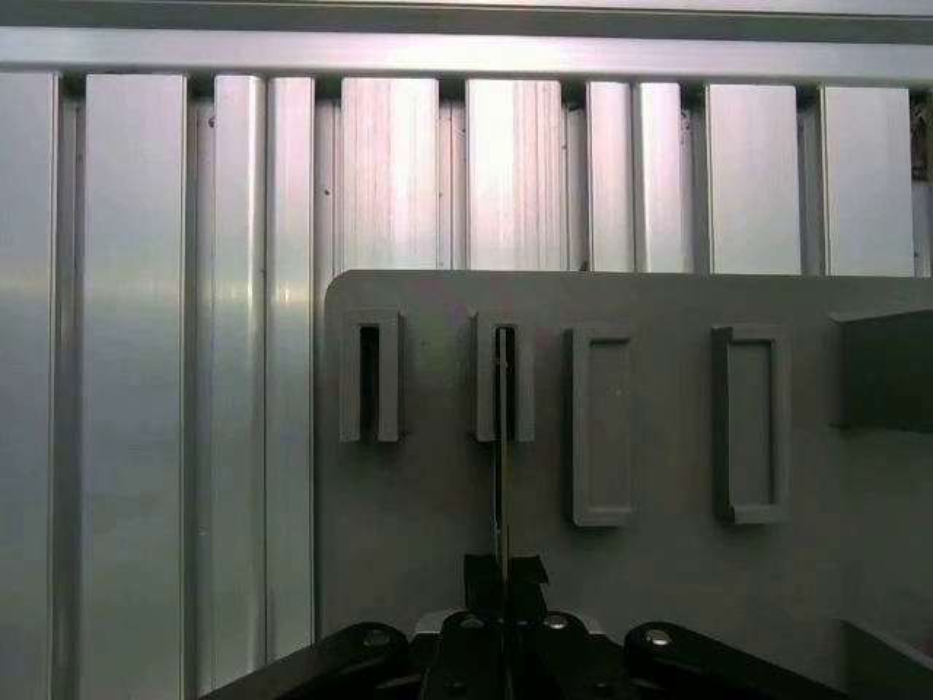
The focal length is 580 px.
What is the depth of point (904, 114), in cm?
19.3
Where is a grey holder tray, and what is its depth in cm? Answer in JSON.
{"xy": [694, 487], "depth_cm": 17.7}
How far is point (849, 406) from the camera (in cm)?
17.8
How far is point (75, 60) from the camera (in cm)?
18.0
